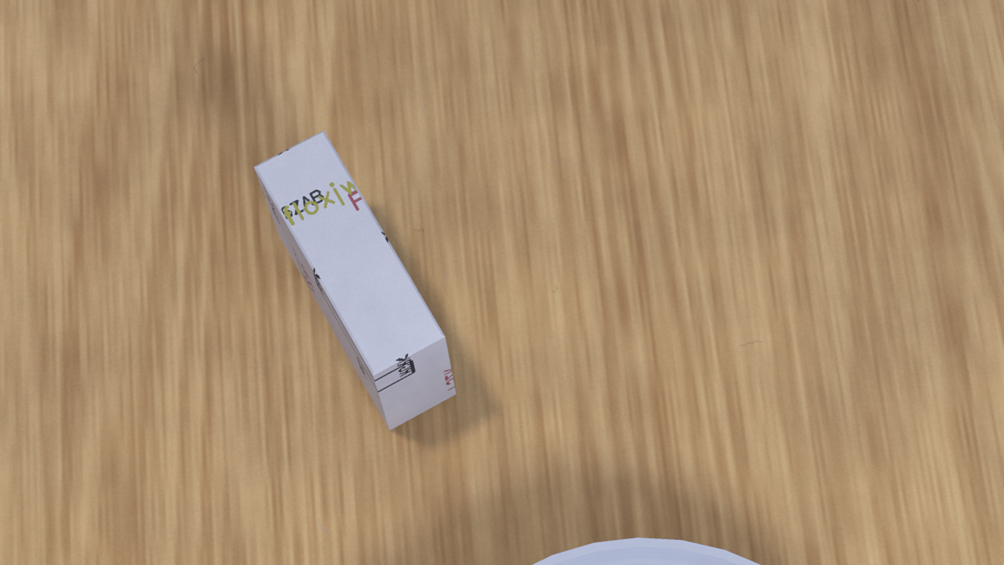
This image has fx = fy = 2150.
<question>depth from camera for the box at (357, 279)
No need to be exact.</question>
<answer>73 cm.</answer>
<question>How far does the camera sit from pixel (163, 538)? No need to be exact.</question>
<answer>77 cm.</answer>
<question>How far are the box at (357, 279) and pixel (163, 538) from each other? No need to be exact.</question>
<answer>12 cm.</answer>
<question>What distance is there between pixel (412, 383) and pixel (394, 383)? No need to be exact.</question>
<answer>1 cm.</answer>
<question>Say the depth of pixel (228, 490). No need to be exact.</question>
<answer>77 cm.</answer>
